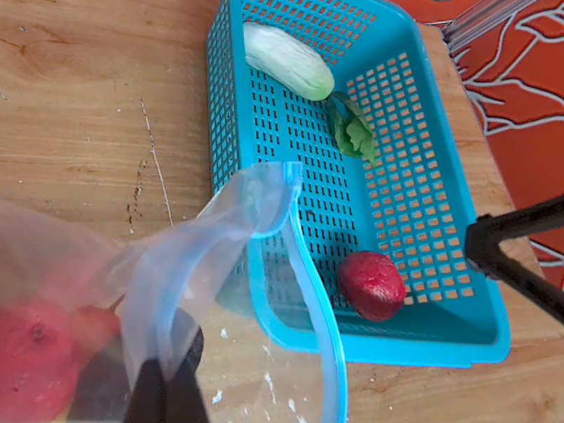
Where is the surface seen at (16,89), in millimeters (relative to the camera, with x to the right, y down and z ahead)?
(-227, -95, 360)

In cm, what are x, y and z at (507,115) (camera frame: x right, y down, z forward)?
(35.0, -15.5, 87.3)

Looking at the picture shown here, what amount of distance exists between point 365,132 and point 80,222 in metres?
0.342

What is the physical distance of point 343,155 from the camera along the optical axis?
0.594 m

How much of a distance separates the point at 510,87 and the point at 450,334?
20.75 inches

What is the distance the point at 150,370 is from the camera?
3.58 inches

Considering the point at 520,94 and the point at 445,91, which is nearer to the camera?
the point at 445,91

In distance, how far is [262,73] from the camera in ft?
1.809

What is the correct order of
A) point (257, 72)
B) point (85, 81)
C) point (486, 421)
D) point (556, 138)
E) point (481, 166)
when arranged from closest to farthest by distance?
point (85, 81), point (257, 72), point (486, 421), point (481, 166), point (556, 138)

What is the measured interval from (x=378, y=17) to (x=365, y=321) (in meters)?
0.312

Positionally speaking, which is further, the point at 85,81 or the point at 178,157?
the point at 178,157

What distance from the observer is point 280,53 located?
20.39 inches

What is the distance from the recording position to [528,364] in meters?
0.680

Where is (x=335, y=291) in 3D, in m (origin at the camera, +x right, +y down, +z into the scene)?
(0.045, 0.069, 0.521)

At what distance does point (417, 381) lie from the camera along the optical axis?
0.557m

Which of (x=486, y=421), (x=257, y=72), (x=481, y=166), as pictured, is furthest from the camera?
(x=481, y=166)

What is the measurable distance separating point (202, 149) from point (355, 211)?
0.640 feet

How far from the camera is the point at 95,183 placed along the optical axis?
1.270ft

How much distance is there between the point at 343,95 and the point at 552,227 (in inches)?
14.69

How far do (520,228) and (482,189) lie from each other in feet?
1.739

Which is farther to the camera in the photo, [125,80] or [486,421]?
[486,421]

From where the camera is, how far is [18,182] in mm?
345

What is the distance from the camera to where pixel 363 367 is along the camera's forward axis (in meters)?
0.518
